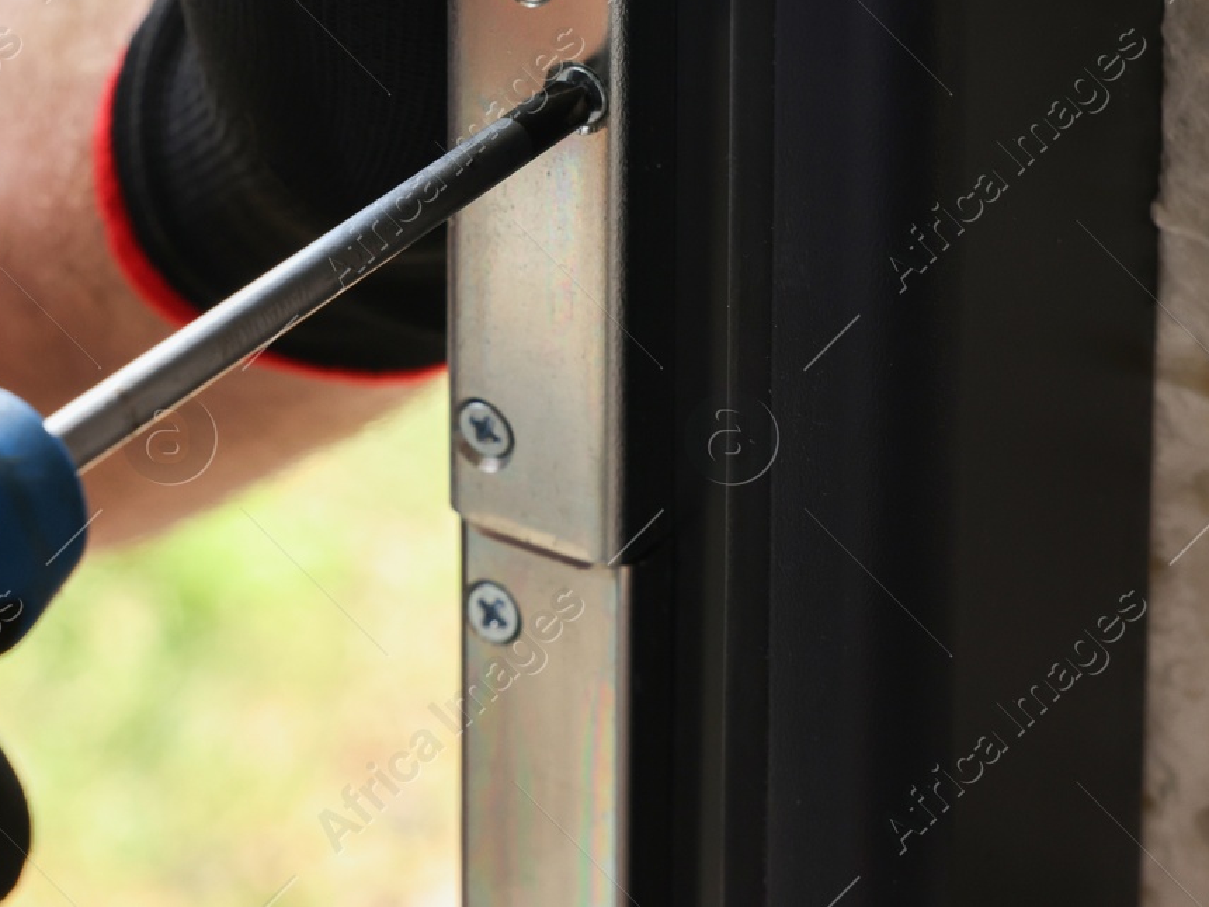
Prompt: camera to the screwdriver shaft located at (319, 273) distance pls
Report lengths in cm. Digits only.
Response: 48.3

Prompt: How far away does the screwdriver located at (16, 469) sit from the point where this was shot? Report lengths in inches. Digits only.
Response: 17.6

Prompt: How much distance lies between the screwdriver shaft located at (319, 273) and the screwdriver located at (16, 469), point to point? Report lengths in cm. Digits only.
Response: 5.9

